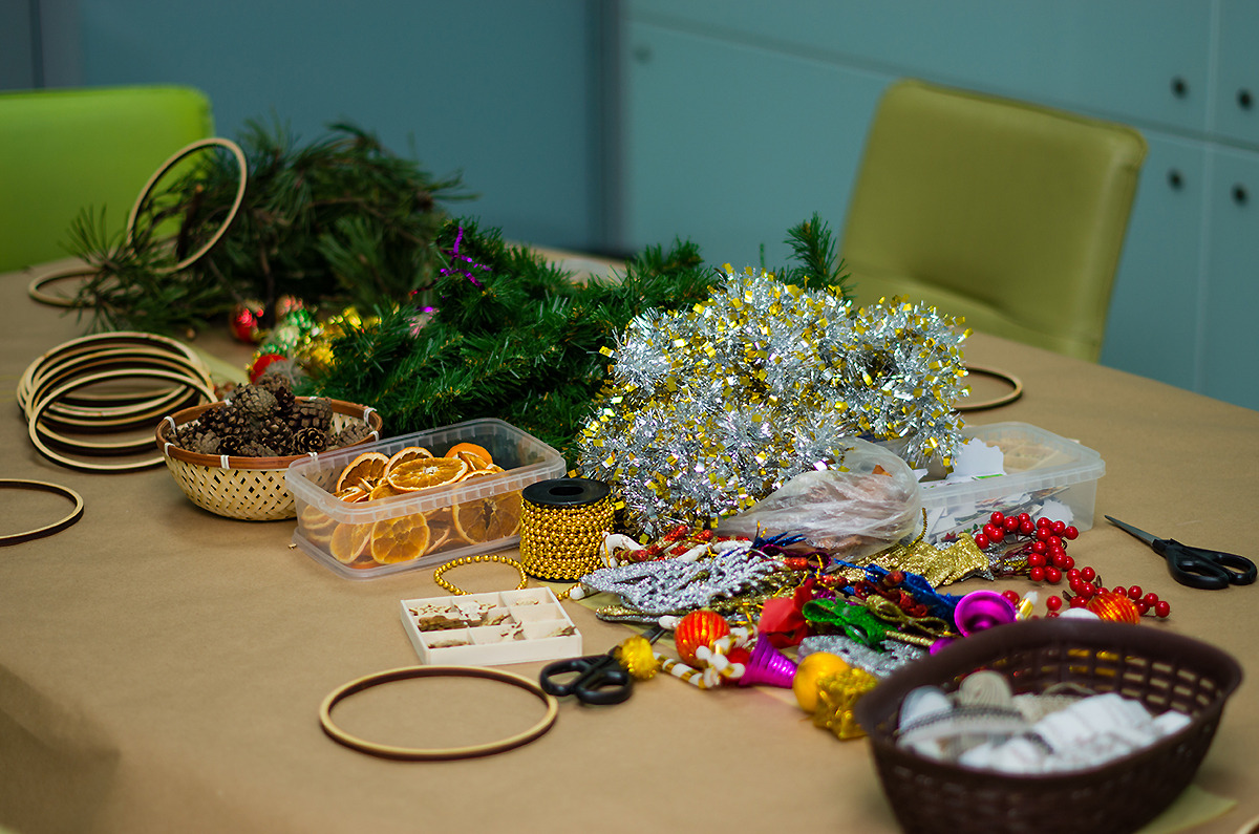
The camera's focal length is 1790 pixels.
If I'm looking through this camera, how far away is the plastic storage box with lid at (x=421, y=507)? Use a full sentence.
From where the picture was taken, the plastic storage box with lid at (x=421, y=507) is about 157.0 cm away.

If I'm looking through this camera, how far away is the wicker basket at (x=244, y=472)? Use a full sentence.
From where the picture was taken, the wicker basket at (x=244, y=472) is about 164.6 cm away.

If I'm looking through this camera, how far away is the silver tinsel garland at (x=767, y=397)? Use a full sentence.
From where the picture was taken, the silver tinsel garland at (x=767, y=397) is about 155.8 cm away.

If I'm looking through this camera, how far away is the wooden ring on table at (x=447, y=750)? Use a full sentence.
From where the picture was taken, the wooden ring on table at (x=447, y=750) is about 129.2 cm away.

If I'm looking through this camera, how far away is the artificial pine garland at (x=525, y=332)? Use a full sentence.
From where the picture was taken, the artificial pine garland at (x=525, y=332) is about 173.0 cm away.

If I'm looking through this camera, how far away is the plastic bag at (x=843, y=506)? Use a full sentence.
From where the picture was taken, the plastic bag at (x=843, y=506) is about 154.5 cm away.

